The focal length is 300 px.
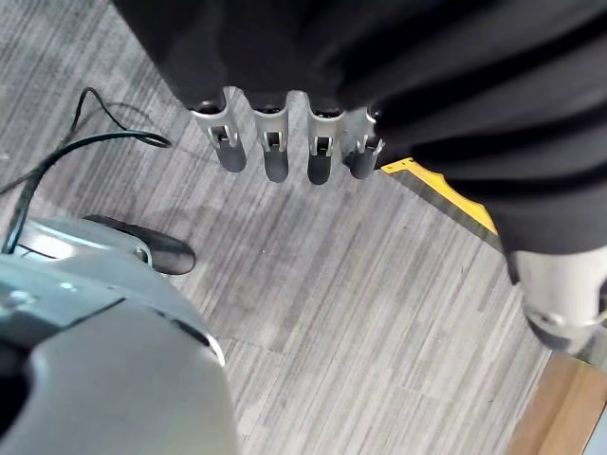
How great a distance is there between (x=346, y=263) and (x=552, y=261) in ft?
1.950

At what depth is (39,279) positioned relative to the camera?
166 mm

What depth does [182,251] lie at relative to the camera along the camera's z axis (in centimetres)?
55.3

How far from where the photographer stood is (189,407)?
0.478 feet

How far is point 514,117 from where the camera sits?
0.198 ft

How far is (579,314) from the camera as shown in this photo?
0.125 metres

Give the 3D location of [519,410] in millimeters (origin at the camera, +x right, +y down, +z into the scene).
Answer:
(732, 583, 1030)

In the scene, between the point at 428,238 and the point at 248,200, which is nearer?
the point at 248,200

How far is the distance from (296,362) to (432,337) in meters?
0.398

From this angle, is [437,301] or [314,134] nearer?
[314,134]

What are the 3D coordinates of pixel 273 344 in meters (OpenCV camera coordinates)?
(-0.082, 0.228, 0.670)

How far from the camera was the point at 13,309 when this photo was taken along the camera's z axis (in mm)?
132

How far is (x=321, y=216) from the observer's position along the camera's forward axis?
662mm

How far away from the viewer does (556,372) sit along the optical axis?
3.342ft

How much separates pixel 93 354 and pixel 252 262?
498 mm

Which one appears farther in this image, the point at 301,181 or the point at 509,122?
the point at 301,181

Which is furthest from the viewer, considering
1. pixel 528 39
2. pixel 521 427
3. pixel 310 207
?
pixel 521 427

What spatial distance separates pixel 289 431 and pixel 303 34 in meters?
0.827

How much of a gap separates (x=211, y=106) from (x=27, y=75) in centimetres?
58.7

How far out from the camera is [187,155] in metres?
0.555

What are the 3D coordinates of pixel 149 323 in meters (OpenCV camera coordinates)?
(-0.091, 0.045, 0.168)

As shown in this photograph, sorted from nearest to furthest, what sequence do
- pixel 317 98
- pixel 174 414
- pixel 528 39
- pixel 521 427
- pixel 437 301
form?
pixel 528 39 < pixel 317 98 < pixel 174 414 < pixel 437 301 < pixel 521 427

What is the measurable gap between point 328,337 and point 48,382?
65.1cm
